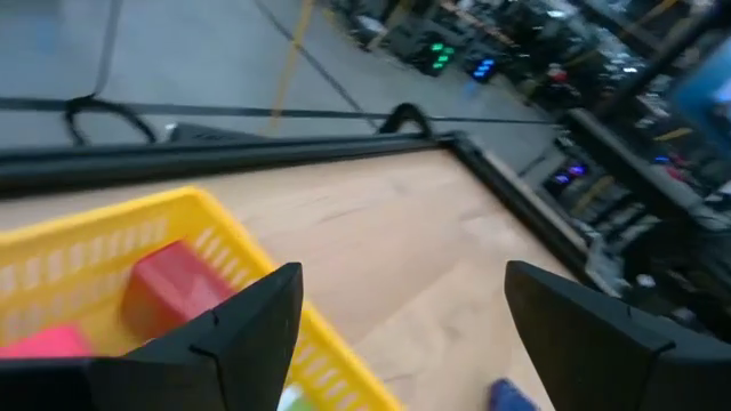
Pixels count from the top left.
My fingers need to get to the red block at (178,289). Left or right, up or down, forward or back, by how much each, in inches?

3.6 in left; 1.2 in down; 1.5 in forward

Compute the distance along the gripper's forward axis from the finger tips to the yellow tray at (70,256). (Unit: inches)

1.4 in

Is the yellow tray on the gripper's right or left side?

left

